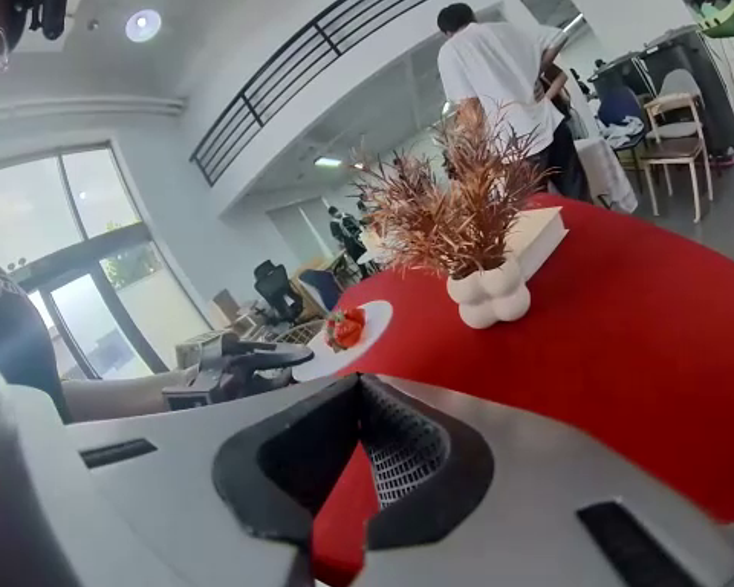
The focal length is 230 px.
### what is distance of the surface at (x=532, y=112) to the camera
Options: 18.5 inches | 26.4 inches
26.4 inches

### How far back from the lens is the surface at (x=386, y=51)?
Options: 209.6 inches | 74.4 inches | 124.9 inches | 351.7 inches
74.4 inches

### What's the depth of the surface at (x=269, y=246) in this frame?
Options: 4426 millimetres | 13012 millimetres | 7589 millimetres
4426 millimetres

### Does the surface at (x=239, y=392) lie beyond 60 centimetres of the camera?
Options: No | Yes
No

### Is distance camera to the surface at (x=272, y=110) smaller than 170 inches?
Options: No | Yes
Yes

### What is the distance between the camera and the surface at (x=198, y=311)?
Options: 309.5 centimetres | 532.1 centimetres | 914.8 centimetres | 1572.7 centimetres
309.5 centimetres

